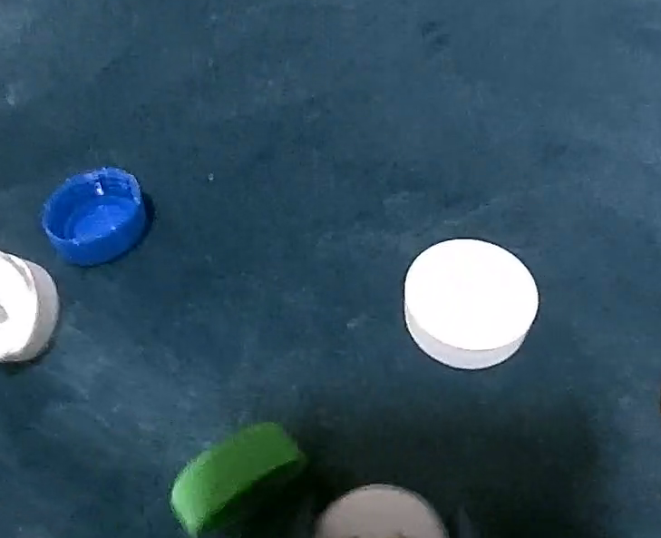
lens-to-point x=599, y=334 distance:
0.140 m.
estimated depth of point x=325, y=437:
0.133 m.
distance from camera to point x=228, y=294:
0.156 m.
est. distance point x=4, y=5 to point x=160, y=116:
0.210 m.
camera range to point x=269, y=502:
0.120 m.
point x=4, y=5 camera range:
0.292 m.
